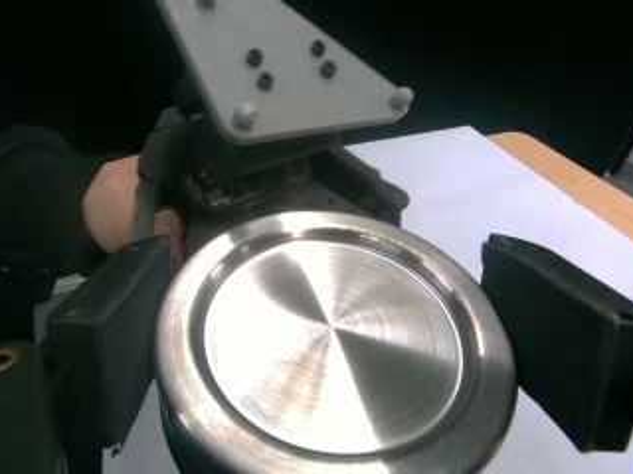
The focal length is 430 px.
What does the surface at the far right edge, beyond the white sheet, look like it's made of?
Light-coloured wood
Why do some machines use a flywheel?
A flywheel stores rotational energy, which helps keep a machine's speed steady.
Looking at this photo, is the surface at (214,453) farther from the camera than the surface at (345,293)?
No
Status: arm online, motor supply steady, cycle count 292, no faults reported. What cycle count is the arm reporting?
292 cycles
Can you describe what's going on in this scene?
A round, shiny metal lid fills the foreground, with a dark gripper jaw on either side. Behind it, someone's hand is at another dark device with a grey triangular plate on top. A white sheet covers part of a wooden surface, and the background is mostly dark.
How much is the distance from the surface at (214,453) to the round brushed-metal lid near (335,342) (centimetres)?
Approx. 2.8 centimetres
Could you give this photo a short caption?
A shiny round metal lid sits between two dark gripper jaws above a white surface.
